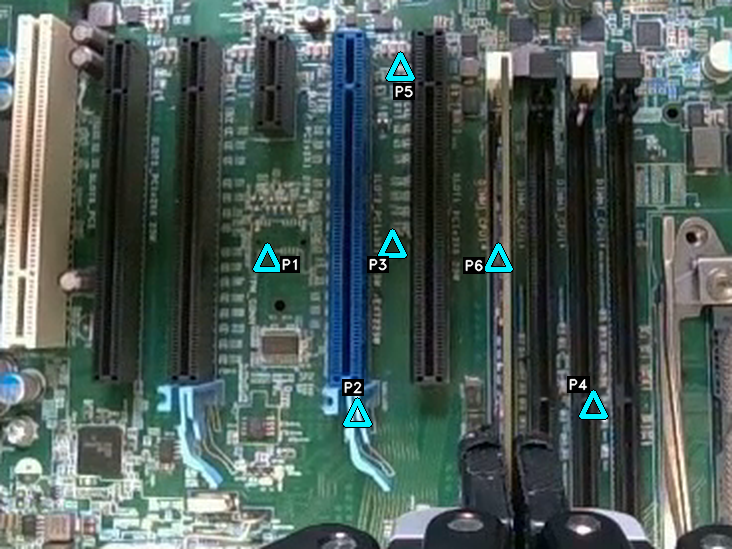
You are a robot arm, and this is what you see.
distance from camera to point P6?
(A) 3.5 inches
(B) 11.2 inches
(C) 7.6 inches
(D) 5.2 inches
(C)
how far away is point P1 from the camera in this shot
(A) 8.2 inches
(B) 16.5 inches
(A)
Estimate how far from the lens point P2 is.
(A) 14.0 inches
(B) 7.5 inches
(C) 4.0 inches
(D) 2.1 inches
(B)
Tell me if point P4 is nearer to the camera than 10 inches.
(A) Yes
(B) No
(A)
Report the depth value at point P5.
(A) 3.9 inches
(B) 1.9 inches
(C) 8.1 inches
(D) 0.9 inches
(C)
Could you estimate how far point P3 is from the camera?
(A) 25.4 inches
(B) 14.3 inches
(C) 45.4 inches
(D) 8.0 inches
(D)
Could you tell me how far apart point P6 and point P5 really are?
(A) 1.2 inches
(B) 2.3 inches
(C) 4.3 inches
(B)
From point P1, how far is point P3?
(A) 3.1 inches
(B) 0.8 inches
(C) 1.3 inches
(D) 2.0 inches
(C)
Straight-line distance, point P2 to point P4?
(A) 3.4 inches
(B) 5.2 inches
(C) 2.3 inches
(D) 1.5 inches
(C)
